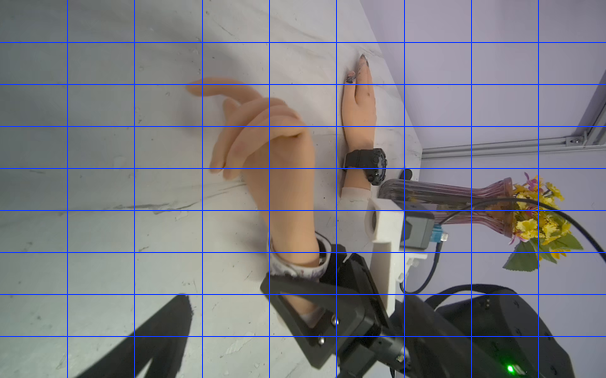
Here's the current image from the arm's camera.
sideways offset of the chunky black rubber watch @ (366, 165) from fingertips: 4.1 in right
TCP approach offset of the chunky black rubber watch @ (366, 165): 9.5 in
